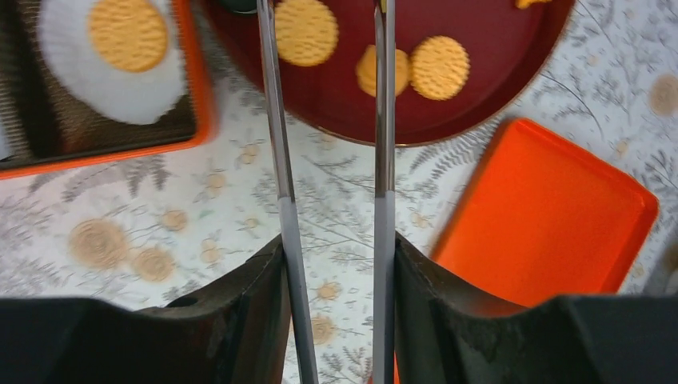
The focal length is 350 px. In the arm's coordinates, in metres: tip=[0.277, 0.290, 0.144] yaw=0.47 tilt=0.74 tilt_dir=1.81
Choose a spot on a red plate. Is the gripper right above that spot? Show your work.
Red plate: at (507, 35)
Going straight down, the gripper lands at: (309, 192)
Error right in the image ≈ 0.171 m
Error up in the image ≈ 0.129 m
Image right, in the arm's axes = (cos(yaw), sin(yaw)) = (cos(0.47), sin(0.47)) = (0.892, 0.453)
Image up, in the arm's axes = (-sin(yaw), cos(yaw)) = (-0.453, 0.892)
Move = error right · image right + error up · image up = 0.171 · (0.892, 0.453) + 0.129 · (-0.453, 0.892) = (0.094, 0.193) m
Target = tip + move = (0.277, 0.290) + (0.094, 0.193) = (0.371, 0.483) m
Length of the move = √(0.094² + 0.193²) = 0.215 m
Lined up (within 0.02 m)? 0.215 ≥ 0.02, so no
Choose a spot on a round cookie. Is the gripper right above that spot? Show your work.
Round cookie: at (441, 66)
Going straight down, the gripper lands at: (309, 192)
Error right in the image ≈ 0.105 m
Error up in the image ≈ 0.099 m
Image right, in the arm's axes = (cos(yaw), sin(yaw)) = (cos(0.47), sin(0.47)) = (0.892, 0.453)
Image up, in the arm's axes = (-sin(yaw), cos(yaw)) = (-0.453, 0.892)
Move = error right · image right + error up · image up = 0.105 · (0.892, 0.453) + 0.099 · (-0.453, 0.892) = (0.049, 0.136) m
Target = tip + move = (0.277, 0.290) + (0.049, 0.136) = (0.326, 0.426) m
Length of the move = √(0.049² + 0.136²) = 0.145 m
Lined up (within 0.02 m)? 0.145 ≥ 0.02, so no
